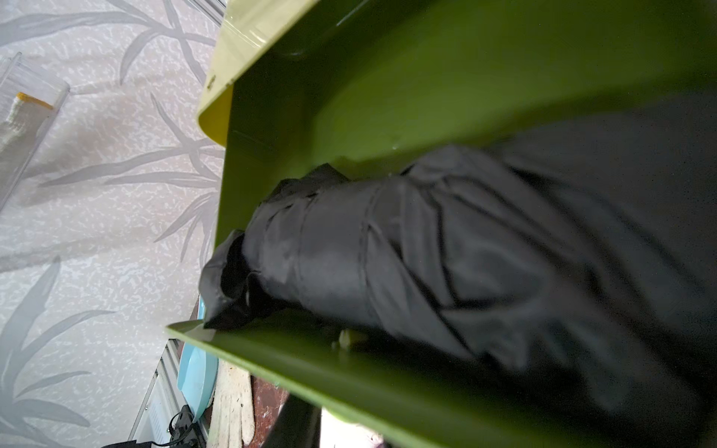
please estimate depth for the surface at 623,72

6.4 cm, roughly.

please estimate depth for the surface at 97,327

54.3 cm, roughly.

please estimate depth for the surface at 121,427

59.8 cm, roughly.

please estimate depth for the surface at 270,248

9.2 cm, roughly.

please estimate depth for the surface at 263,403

35.6 cm, roughly.

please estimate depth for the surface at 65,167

47.7 cm, roughly.

